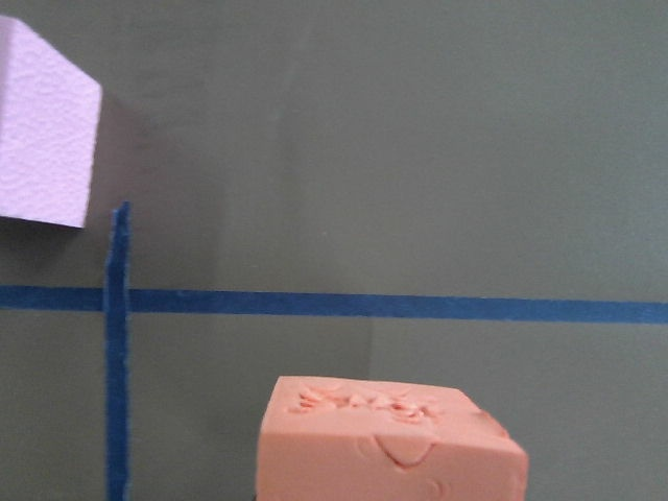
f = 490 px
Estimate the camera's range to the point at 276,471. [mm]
As far as I can tell, the point at 276,471 is 108 mm from the camera.

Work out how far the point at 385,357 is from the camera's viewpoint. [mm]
The estimated depth of the point at 385,357 from the camera is 202 mm.

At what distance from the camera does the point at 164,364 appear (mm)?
The camera is separated from the point at 164,364 by 193 mm.

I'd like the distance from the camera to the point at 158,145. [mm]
The distance between the camera and the point at 158,145 comes out to 193 mm.

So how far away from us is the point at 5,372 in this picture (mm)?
The distance between the lens and the point at 5,372 is 188 mm.

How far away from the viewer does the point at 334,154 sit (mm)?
The depth of the point at 334,154 is 198 mm.

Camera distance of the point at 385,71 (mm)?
From where the picture was taken, the point at 385,71 is about 201 mm away.

